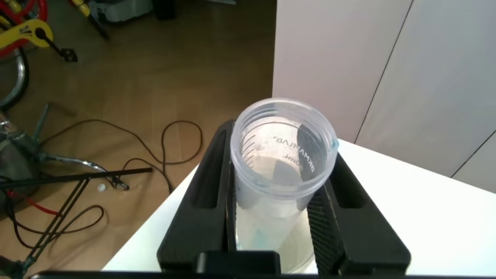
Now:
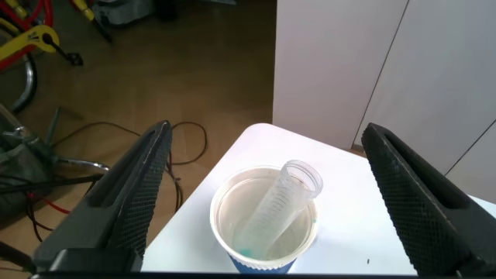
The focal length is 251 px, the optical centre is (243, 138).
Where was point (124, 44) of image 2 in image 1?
[120, 41]
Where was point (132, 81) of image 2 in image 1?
[128, 79]
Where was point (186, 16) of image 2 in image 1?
[185, 15]
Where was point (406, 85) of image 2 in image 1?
[411, 84]
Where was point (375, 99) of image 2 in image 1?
[378, 99]
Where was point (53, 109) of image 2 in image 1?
[45, 105]
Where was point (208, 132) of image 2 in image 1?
[204, 131]
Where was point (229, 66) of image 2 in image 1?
[227, 65]
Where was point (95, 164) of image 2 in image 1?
[85, 162]
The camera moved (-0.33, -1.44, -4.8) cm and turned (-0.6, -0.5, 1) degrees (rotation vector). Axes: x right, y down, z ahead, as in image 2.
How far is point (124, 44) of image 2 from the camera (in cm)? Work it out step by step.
In image 1: (120, 41)
Lens distortion: small
Without the rotation = (120, 41) rotated by (0.6, 0.5, -1) degrees = (121, 41)
Parallax in x = 121 - 124 = -3 px, too small to triangulate
Estimated depth ≈ 231.1 cm
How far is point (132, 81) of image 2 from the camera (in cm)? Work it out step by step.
In image 1: (128, 79)
Lens distortion: small
Without the rotation = (128, 79) rotated by (0.6, 0.5, -1) degrees = (129, 78)
Parallax in x = 129 - 132 = -3 px, too small to triangulate
Estimated depth ≈ 187.8 cm
